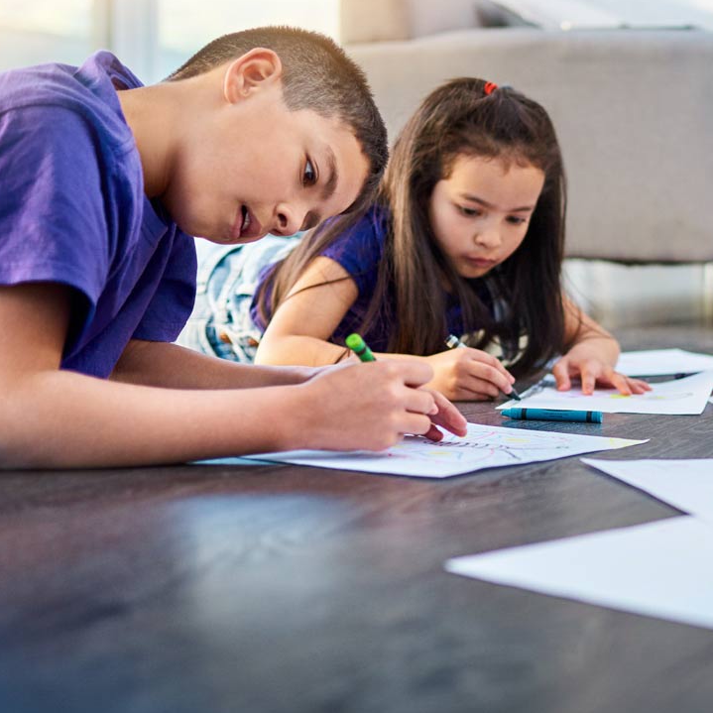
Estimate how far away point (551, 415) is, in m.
1.175
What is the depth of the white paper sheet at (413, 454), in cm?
93.4
